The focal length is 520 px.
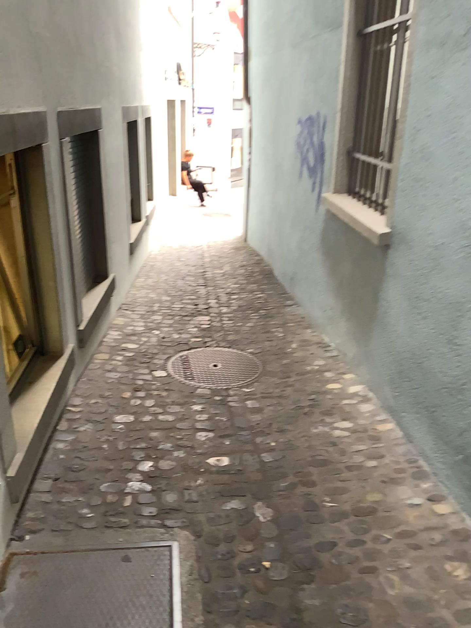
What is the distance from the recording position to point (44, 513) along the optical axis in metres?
2.19

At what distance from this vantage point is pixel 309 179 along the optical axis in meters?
4.78

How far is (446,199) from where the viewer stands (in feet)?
7.69

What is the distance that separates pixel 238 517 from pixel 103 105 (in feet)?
10.5

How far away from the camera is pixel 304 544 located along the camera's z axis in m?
2.09

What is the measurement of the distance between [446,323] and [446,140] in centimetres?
82

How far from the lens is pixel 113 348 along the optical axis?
391cm

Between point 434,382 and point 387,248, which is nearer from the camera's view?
point 434,382

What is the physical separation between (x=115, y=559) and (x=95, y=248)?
2.70 metres

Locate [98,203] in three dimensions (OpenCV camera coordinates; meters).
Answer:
(-1.08, -0.82, 4.14)

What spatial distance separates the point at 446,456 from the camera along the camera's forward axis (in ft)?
7.74

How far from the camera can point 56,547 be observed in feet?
6.59

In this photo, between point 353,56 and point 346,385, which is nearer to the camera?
point 346,385

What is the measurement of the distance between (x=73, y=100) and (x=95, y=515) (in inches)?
93.0

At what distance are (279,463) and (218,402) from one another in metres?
0.72

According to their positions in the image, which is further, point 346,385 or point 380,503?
point 346,385

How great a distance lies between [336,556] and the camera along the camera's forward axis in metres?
2.03

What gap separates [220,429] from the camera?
293 centimetres

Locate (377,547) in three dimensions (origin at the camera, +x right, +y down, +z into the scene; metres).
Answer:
(0.57, 0.95, 2.07)

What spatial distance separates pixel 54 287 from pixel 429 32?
2.30 meters

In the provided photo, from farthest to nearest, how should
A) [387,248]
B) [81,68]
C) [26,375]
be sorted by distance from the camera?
[81,68], [387,248], [26,375]

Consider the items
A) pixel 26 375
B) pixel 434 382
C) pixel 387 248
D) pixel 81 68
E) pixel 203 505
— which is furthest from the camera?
pixel 81 68

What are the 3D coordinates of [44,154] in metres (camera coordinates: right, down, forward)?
(-0.96, -0.77, 2.62)
